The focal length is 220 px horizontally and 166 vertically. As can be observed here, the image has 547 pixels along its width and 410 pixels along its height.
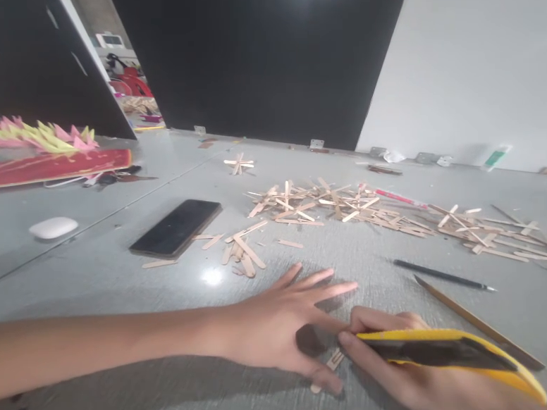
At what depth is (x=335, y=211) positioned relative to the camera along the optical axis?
17.26 inches

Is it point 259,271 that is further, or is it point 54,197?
point 54,197

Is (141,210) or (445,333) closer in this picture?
(445,333)

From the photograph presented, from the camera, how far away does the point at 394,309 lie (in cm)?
27.0

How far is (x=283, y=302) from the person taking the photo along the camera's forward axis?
23.8 cm

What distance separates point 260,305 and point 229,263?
0.386 feet

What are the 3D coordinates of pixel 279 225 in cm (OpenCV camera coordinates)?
(1.2, 5.0, 41.1)

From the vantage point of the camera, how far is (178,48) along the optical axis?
78.1cm

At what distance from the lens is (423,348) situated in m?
0.149

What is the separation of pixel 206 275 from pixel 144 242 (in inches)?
5.19

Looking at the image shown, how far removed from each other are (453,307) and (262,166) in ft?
1.853

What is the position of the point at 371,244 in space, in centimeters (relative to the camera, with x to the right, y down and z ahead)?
(16.8, 8.9, 36.7)

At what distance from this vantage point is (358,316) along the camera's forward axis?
8.22 inches

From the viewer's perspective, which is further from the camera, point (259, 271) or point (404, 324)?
point (259, 271)

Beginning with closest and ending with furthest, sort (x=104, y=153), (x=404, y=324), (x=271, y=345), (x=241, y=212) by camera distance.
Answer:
(x=404, y=324) → (x=271, y=345) → (x=241, y=212) → (x=104, y=153)

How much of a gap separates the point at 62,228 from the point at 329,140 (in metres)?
0.753

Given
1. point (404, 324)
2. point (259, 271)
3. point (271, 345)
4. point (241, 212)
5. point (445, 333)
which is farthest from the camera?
point (241, 212)

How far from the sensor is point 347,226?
40.6 centimetres

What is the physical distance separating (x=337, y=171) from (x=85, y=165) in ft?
2.382

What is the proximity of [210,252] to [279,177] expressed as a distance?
32.4 cm

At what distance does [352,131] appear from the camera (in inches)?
28.23

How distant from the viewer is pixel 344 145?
76.3 centimetres

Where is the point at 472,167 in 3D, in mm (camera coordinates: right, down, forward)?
(638, -160, 654)
